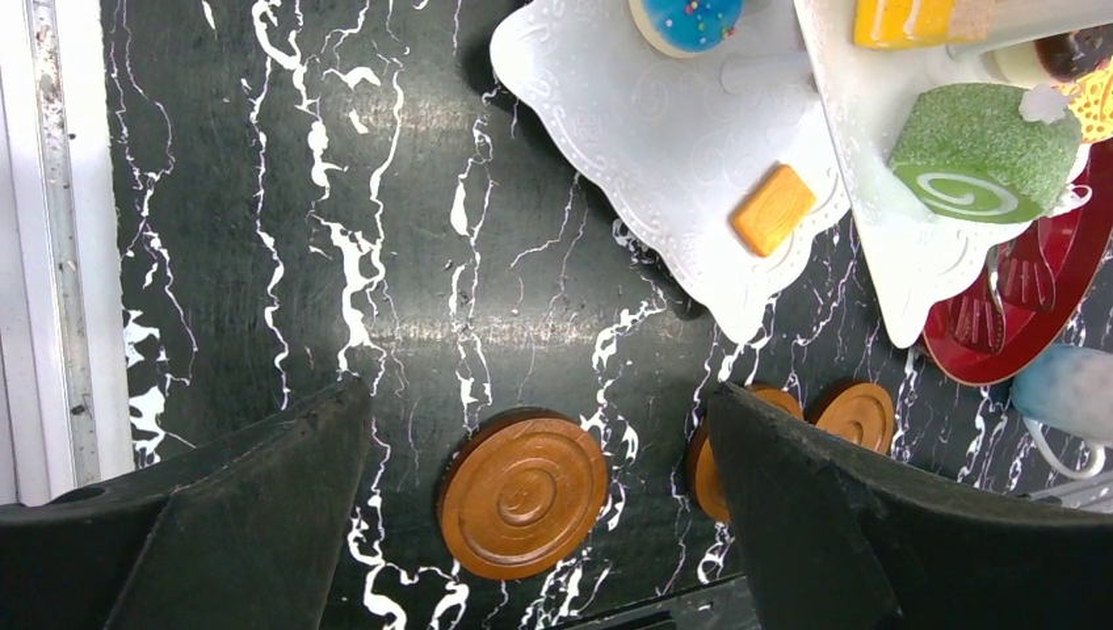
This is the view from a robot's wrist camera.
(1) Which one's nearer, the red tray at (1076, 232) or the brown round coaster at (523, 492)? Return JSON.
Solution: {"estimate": "brown round coaster"}
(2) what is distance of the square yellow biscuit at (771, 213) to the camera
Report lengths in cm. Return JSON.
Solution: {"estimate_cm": 36.9}
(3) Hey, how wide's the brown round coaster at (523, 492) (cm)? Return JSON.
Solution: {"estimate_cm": 10.7}
